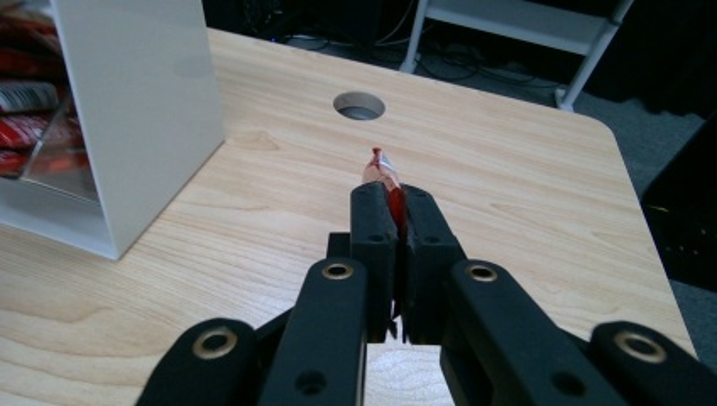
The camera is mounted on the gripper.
Range to the spot at pixel (371,88) (centimeters)?
Answer:
37.7cm
dist the spot at pixel (153,274) to the spot at pixel (371,88) (centimeters)?
Answer:
26.5cm
In this picture, how far from the camera is the spot at pixel (212,34) (centimeters)?
Answer:
42.0cm
Checking: how far is the spot at pixel (328,48) from my camera right now (centimeters)?
Answer:
170.6cm
Judging from the image, how far is the spot at pixel (574,263) from the spot at pixel (212,34) (centimeters)?
Answer:
42.8cm
